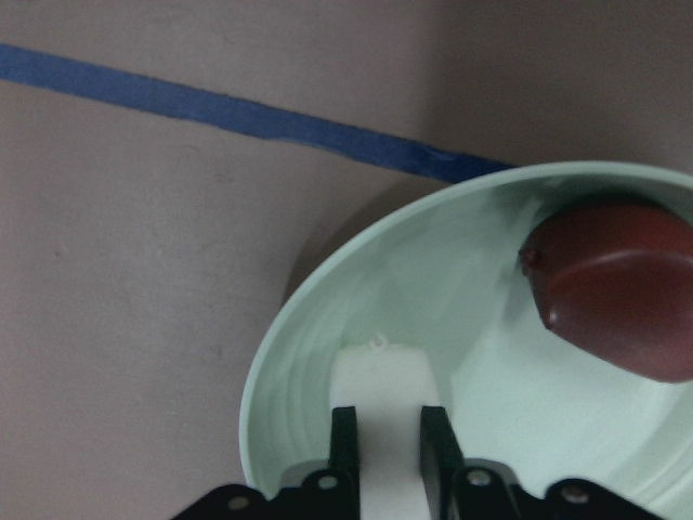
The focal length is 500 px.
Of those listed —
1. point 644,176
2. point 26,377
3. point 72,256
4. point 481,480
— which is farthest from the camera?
point 26,377

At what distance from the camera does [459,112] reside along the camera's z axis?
0.493ft

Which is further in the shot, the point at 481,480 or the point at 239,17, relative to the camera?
the point at 239,17

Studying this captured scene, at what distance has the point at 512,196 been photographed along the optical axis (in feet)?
0.49

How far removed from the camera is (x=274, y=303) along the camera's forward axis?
0.18 metres

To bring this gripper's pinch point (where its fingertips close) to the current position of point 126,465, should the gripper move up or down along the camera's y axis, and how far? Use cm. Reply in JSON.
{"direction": "down", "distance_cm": 2.7}

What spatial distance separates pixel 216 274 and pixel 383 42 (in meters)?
0.09

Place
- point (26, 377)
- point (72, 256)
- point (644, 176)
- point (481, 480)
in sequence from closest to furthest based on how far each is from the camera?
point (481, 480) < point (644, 176) < point (72, 256) < point (26, 377)

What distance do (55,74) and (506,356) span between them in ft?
0.56

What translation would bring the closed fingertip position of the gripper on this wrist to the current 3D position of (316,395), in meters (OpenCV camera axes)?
(-0.024, -0.008, 0.024)

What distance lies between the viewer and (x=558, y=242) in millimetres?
143

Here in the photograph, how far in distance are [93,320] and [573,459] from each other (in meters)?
0.20

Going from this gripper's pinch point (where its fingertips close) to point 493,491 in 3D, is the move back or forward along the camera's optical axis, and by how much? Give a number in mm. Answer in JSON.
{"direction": "back", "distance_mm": 51}

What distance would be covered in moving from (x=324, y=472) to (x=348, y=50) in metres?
0.11

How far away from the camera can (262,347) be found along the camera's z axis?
15.1cm

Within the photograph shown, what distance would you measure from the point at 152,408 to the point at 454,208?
0.455 feet

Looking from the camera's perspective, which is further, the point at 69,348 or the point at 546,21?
the point at 69,348

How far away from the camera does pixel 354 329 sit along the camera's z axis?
175 mm

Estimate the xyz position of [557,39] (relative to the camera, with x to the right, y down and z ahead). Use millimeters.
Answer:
(59, -63, 143)

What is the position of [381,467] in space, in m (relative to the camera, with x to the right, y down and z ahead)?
(0.009, 0.059, 0.145)

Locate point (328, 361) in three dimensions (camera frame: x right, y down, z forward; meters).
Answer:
(-0.007, 0.035, 0.179)

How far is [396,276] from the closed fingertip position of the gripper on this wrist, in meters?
0.05

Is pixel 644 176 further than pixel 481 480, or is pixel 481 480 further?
pixel 644 176

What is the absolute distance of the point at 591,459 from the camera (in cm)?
20.8

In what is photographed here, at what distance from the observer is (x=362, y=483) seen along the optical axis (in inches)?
5.71

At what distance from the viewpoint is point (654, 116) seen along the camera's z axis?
0.500 feet

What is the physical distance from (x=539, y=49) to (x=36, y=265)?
173 mm
